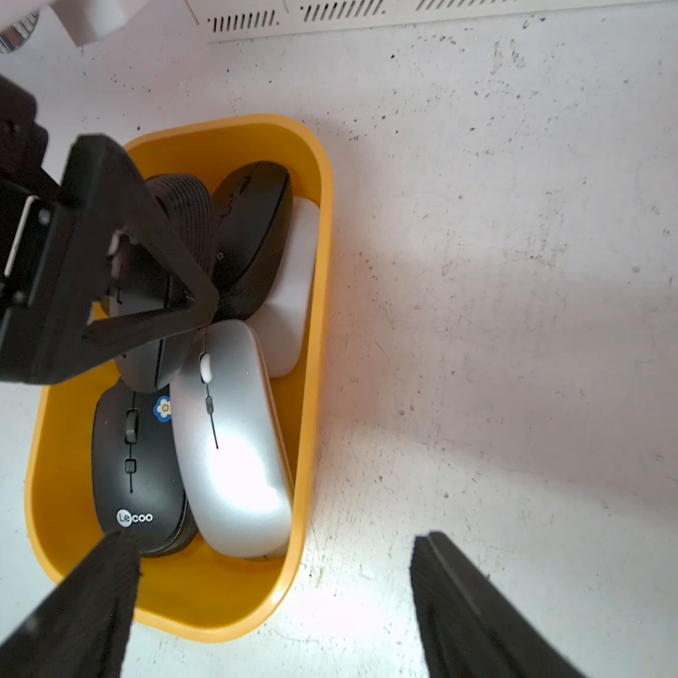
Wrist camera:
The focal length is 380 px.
### Is the silver mouse at <228, 457> within 1.1 in of the gripper's line of approach? (Y/N)
N

### Along the approach direction, how far must the gripper still advance to reach the silver mouse at <228, 457> in inches? Just the number.
3.0

